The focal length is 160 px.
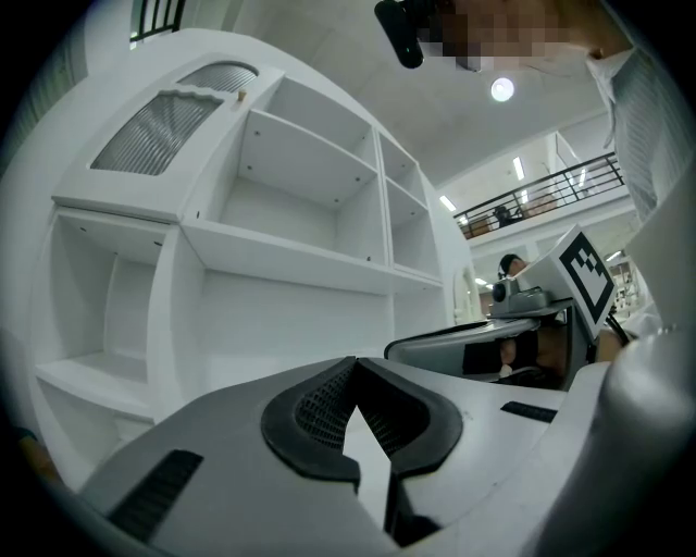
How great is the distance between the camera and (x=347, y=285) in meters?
0.53

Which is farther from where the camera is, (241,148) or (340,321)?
(340,321)

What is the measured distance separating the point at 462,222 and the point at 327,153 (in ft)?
14.52

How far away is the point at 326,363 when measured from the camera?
0.10 meters

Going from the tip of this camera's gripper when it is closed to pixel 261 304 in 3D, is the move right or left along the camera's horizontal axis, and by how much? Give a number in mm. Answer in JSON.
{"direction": "left", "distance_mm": 260}

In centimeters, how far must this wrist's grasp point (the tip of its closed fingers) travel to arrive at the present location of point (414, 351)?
3.6

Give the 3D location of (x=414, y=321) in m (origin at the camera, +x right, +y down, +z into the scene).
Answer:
(0.247, 0.172, 0.613)

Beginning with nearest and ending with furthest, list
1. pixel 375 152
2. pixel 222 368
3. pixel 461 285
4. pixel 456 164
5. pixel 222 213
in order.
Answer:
pixel 222 368, pixel 222 213, pixel 375 152, pixel 461 285, pixel 456 164

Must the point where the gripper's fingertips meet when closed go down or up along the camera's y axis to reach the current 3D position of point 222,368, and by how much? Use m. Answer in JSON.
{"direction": "down", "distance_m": 0.179}

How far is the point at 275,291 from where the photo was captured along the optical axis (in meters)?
0.45

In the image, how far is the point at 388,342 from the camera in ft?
2.21

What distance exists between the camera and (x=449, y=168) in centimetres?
332.2

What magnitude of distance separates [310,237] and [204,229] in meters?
0.38

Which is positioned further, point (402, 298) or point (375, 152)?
point (402, 298)

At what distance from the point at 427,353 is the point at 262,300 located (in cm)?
44.4

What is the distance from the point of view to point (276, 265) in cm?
33.4

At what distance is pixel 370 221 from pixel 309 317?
34.1cm

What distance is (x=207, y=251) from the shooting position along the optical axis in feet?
0.81

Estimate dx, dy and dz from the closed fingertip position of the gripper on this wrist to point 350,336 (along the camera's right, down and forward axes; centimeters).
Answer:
(-1.3, 15.8, 45.9)

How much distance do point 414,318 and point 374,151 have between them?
2.085ft

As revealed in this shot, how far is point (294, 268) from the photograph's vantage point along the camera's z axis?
351 mm

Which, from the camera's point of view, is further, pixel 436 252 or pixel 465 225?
pixel 465 225

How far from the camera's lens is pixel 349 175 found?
1.520 feet

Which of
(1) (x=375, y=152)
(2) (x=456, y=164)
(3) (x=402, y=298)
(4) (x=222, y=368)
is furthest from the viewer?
(2) (x=456, y=164)

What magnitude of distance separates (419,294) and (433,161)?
440.5 cm

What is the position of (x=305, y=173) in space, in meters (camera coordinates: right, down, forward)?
(-0.146, -0.323, 0.447)

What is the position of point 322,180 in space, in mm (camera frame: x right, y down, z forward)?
(-95, -314, 476)
